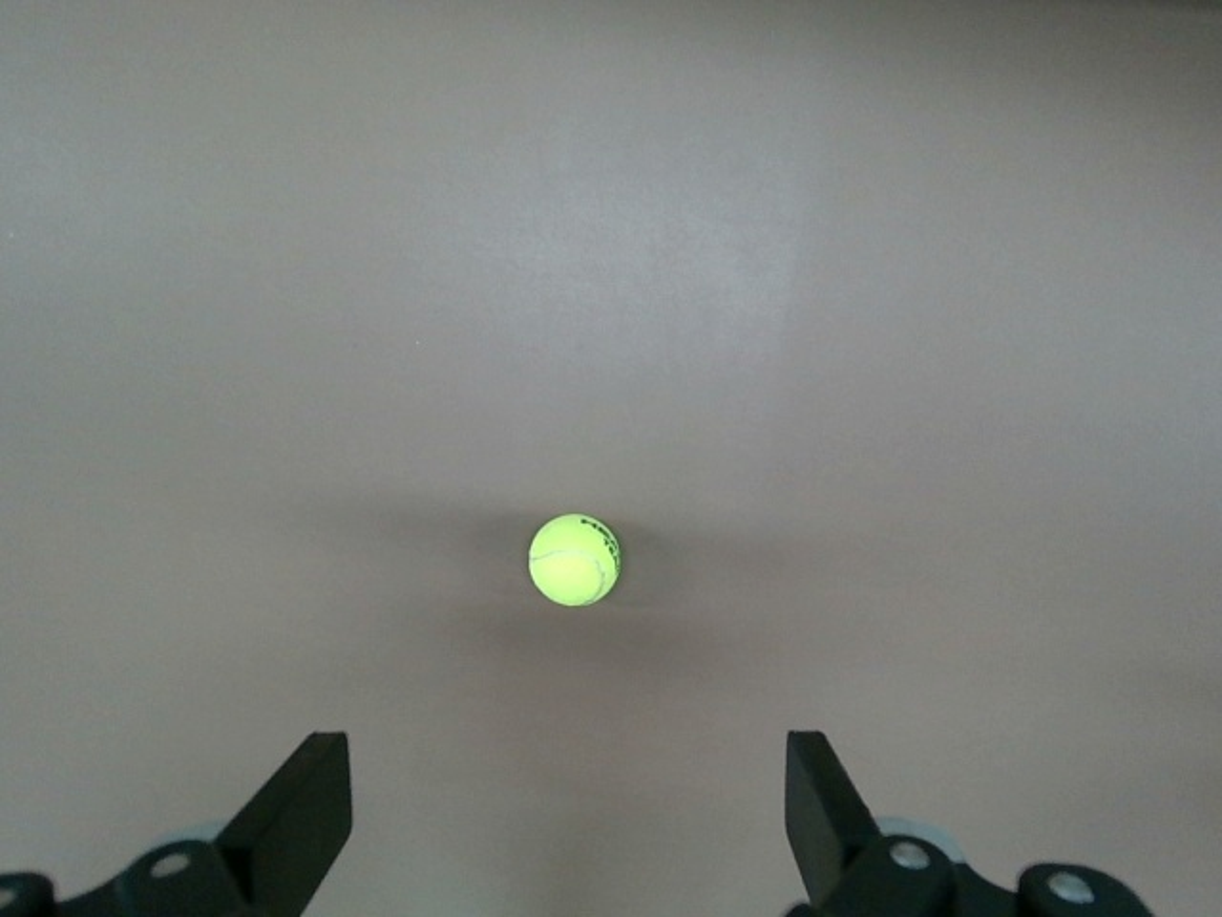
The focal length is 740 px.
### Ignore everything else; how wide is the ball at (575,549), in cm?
6.2 cm.

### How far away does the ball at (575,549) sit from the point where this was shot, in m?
0.498 m.

